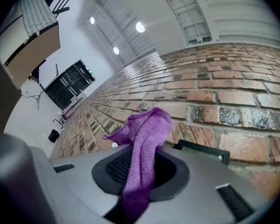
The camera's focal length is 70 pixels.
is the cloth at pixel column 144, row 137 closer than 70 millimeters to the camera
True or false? False.
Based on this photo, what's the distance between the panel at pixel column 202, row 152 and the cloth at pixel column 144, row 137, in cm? About 10.0 centimeters.
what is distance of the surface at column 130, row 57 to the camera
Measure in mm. About 4228 millimeters.
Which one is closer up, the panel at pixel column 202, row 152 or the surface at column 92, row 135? The panel at pixel column 202, row 152.
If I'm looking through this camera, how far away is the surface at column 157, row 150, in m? About 0.080 meters.
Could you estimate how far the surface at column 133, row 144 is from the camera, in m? About 0.093 meters.
